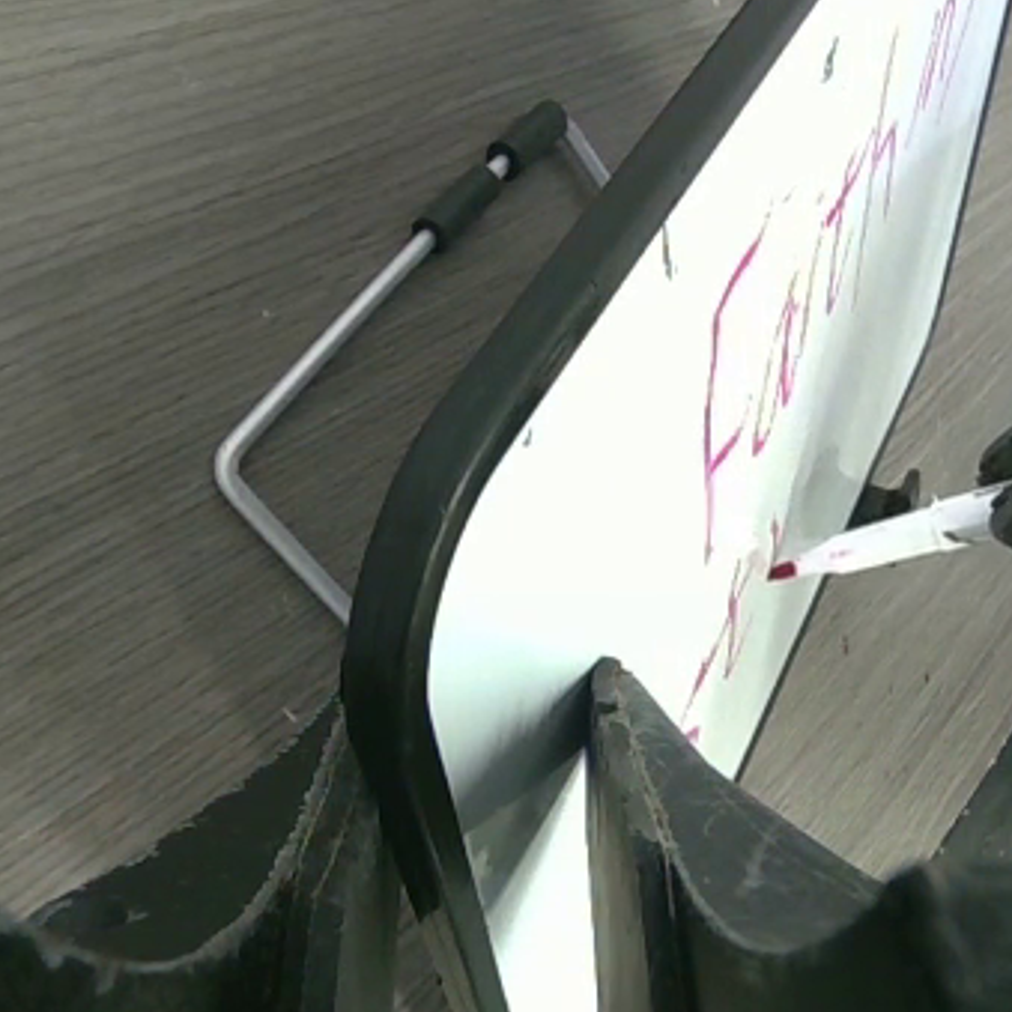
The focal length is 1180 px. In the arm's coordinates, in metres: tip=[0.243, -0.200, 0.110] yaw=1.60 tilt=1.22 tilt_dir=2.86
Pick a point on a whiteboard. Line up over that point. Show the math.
Whiteboard: at (676, 410)
Spot straight below the gripper: (162, 735)
Gap right in the picture ≈ 0.007 m
Gap up in the picture ≈ 0.032 m
Picture right, in the arm's axes = (cos(yaw), sin(yaw)) = (cos(1.60), sin(1.60)) = (-0.029, 1.000)
Picture up, in the arm's axes = (-sin(yaw), cos(yaw)) = (-1.000, -0.029)
Move = gap right · picture right + gap up · picture up = 0.007 · (-0.029, 1.000) + 0.032 · (-1.000, -0.029) = (-0.032, 0.006) m
Goal = tip + move = (0.243, -0.200) + (-0.032, 0.006) = (0.211, -0.194) m
Distance to move = √((-0.032)² + 0.006²) = 0.033 m
Lined up before moving (within 0.02 m)? 0.033 ≥ 0.02, so no
